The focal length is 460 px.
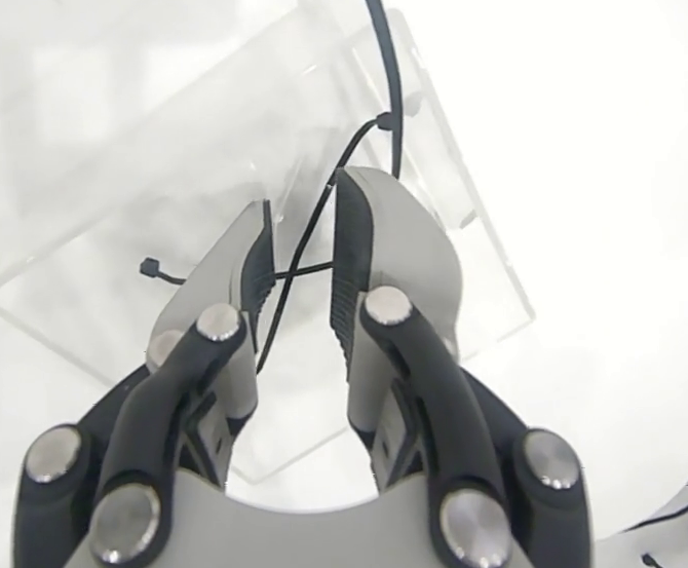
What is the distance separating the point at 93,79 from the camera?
0.325 feet

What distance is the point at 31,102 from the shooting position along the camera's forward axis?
3.87 inches

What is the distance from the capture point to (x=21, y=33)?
8.9cm

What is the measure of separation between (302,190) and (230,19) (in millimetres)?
53

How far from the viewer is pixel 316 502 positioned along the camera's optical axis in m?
0.252

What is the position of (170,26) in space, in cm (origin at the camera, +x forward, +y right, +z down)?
(9.7, -4.2, -6.2)

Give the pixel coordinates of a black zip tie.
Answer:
[369,1]

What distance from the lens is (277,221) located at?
14.1cm

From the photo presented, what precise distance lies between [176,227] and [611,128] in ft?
0.480

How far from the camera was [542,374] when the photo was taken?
0.238 m

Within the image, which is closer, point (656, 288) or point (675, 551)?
point (656, 288)

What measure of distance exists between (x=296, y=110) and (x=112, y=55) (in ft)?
0.158

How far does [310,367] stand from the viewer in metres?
0.188

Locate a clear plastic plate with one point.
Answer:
[472,269]

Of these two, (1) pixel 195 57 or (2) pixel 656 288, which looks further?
(2) pixel 656 288

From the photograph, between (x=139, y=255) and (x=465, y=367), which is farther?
(x=465, y=367)

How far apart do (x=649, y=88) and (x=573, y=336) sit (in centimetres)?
11.5

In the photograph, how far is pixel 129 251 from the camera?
5.21 inches

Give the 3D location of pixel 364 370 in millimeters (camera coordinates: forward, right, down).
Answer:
(85, 3, 14)
